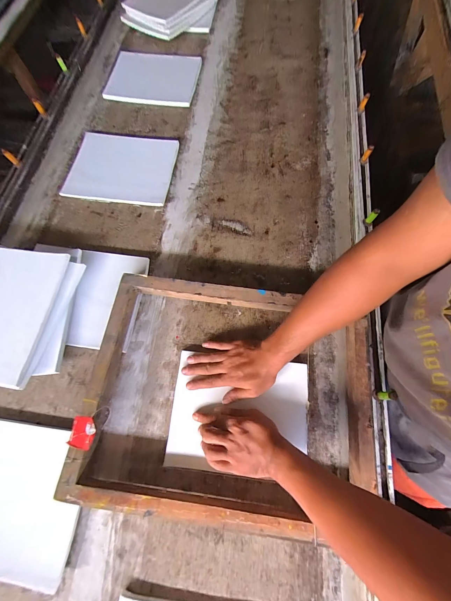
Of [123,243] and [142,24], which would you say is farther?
[142,24]

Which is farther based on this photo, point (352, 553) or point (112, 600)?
point (112, 600)

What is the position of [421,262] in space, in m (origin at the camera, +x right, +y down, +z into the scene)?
(0.232, -0.045, 0.297)

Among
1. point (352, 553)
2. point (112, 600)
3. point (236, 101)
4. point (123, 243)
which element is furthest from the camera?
point (236, 101)

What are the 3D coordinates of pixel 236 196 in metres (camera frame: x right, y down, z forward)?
(0.029, -0.266, 0.640)

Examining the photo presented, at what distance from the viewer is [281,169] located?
66.8 cm

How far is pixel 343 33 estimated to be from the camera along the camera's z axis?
2.683 ft

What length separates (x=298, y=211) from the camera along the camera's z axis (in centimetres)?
62.5

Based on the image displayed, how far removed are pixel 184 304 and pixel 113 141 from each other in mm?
490

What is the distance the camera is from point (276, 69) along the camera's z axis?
2.483 ft

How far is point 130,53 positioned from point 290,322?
3.077 ft

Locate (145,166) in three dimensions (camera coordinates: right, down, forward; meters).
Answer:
(-0.203, -0.341, 0.640)

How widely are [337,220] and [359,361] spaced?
345 mm

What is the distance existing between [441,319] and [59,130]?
0.95 meters

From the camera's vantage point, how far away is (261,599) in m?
0.39

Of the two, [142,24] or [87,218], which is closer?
[87,218]

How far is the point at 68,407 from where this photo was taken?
48.0 centimetres

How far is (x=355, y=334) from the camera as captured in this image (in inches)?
18.71

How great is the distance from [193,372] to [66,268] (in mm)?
344

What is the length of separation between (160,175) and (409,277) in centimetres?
58.8

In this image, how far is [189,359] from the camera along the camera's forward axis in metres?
0.49

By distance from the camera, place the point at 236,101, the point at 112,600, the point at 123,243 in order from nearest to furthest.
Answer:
the point at 112,600 → the point at 123,243 → the point at 236,101

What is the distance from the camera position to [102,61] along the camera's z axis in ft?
2.60
